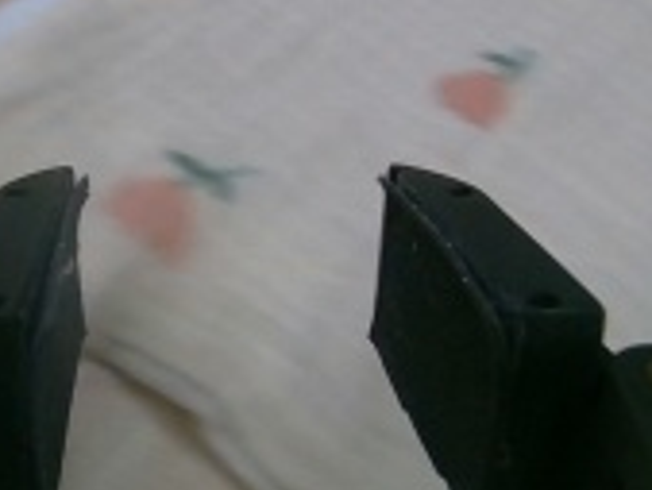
Can you tell how far the spot at pixel x=395, y=245 is from the camera (m)? Round it. Reply in plain English.
Answer:
The range from the camera to the spot at pixel x=395, y=245 is 0.10 meters.
How far does the camera sit from the spot at pixel x=472, y=434 (m)? Round it. Reply in plain English.
Answer:
The camera is separated from the spot at pixel x=472, y=434 by 0.08 meters.
Checking: how far is the spot at pixel x=565, y=5 from my camera right now (m)? Round it. Reply in plain English.
Answer:
The depth of the spot at pixel x=565, y=5 is 0.22 meters.
How far off is the spot at pixel x=472, y=434 from the spot at pixel x=210, y=67 (m)? Round it. Reply in plain English.
Answer:
The distance from the spot at pixel x=210, y=67 to the spot at pixel x=472, y=434 is 0.11 meters.
Between the spot at pixel x=40, y=52 and the spot at pixel x=86, y=310, which is nearer the lens? Reply in plain English.
Answer:
Of the spot at pixel x=86, y=310 and the spot at pixel x=40, y=52, the lower depth value goes to the spot at pixel x=86, y=310.
Is the spot at pixel x=634, y=391 or the spot at pixel x=210, y=67 the nearer one? Reply in plain English.
Answer:
For the spot at pixel x=634, y=391 versus the spot at pixel x=210, y=67, closer to the camera is the spot at pixel x=634, y=391.
